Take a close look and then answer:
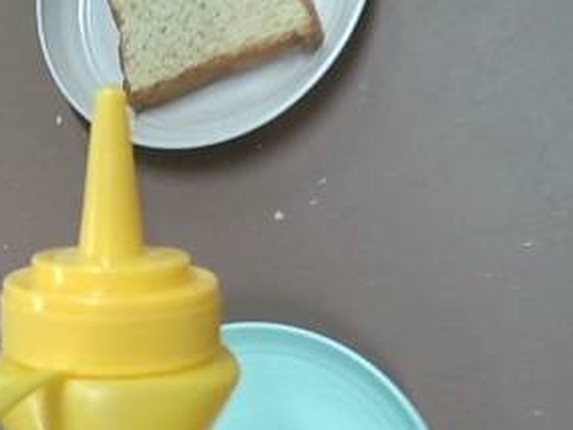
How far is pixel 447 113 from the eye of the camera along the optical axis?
16.69 inches

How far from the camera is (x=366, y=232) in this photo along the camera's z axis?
421mm

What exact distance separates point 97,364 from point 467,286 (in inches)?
12.23

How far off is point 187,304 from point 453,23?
34.4cm

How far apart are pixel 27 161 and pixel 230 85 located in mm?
141

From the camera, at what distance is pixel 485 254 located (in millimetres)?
405

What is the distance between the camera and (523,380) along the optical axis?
38.8 centimetres

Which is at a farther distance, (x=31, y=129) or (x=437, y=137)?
(x=31, y=129)

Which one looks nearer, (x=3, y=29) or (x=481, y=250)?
(x=481, y=250)

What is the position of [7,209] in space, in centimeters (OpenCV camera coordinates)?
(-17.8, -0.4, 48.1)

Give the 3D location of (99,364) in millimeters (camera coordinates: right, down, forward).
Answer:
(-29, 23, 117)

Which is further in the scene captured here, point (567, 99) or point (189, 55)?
point (189, 55)

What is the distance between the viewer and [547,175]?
406 millimetres

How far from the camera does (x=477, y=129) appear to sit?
0.42 metres

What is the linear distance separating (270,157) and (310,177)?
2.6 cm

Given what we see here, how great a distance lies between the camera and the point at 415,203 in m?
0.42

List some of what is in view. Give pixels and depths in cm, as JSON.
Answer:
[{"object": "yellow squeeze bottle", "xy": [109, 422], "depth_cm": 11.6}]

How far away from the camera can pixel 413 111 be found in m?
0.43
